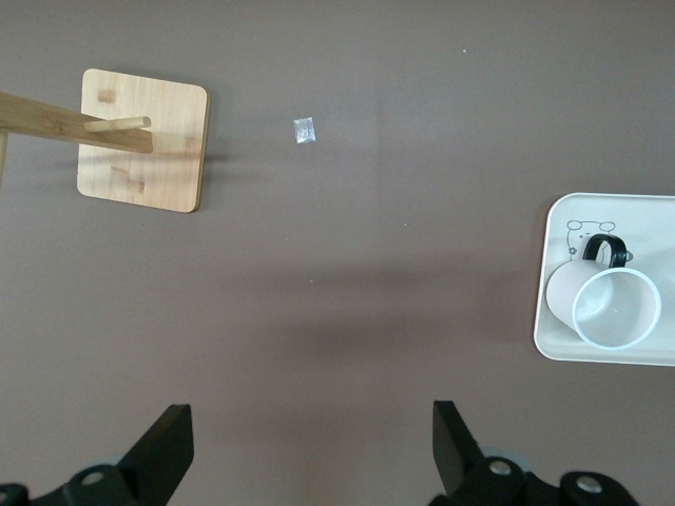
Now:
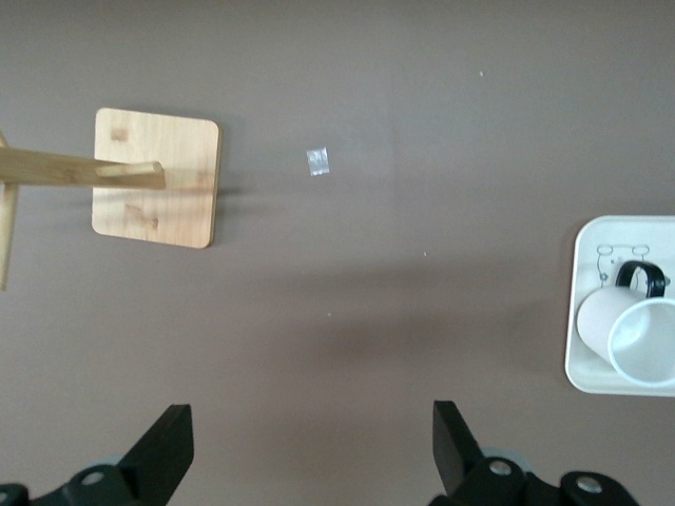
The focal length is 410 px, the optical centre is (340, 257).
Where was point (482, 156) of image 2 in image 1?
[462, 131]
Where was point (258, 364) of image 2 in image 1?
[241, 328]
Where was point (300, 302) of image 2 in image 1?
[283, 268]
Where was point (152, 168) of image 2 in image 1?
[142, 122]
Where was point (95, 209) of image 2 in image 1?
[81, 170]
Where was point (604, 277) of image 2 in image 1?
[573, 251]
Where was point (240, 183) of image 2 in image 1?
[227, 150]
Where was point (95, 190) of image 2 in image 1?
[81, 148]
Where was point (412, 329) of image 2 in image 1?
[391, 297]
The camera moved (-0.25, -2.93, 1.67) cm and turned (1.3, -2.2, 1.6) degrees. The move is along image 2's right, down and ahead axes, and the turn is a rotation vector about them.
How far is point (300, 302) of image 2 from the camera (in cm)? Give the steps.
Same point in image 1: (283, 268)
Lens distortion: small
With the camera's turn undone = (283, 268) rotated by (-1.3, 2.2, -1.6) degrees = (299, 279)
Parallax in y = 279 - 302 = -23 px
Pixels from centre = 279 - 257 = 22 px
Depth = (focal length * move down - pixels from centre * move ahead) / parallax = (410 * (-2.93) - 22 * 1.67) / (-23) = (-1201.3 - 36.74) / (-23) = -1238.04 / (-23) = 53.8 cm
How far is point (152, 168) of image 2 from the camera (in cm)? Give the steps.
Same point in image 1: (142, 122)
Lens distortion: small
With the camera's turn undone = (142, 122) rotated by (-1.3, 2.2, -1.6) degrees = (159, 140)
Parallax in y = 140 - 168 = -28 px
Pixels from centre = 140 - 257 = -117 px
Depth = (focal length * move down - pixels from centre * move ahead) / parallax = (410 * (-2.93) - (-117) * 1.67) / (-28) = (-1201.3 - (-195.39)) / (-28) = -1005.91 / (-28) = 35.9 cm
